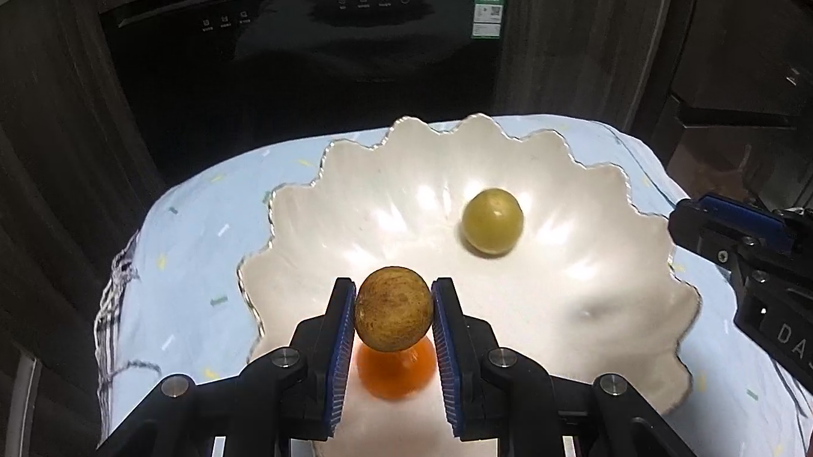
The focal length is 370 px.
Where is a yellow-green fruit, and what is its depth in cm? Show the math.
Position in the image: (492, 223)
Edge pixels: (475, 248), (511, 194)
Size in the image = √((511 - 475)² + (248 - 194)²) = 65 px
Real size ≈ 4.6 cm
Distance from the camera = focal length · real size / size in the image = 370 · 4.6 / 65 = 26.2 cm
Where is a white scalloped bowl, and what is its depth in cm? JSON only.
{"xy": [589, 296], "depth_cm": 23.7}
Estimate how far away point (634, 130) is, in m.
0.639
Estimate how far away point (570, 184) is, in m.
0.273
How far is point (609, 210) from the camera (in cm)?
25.1
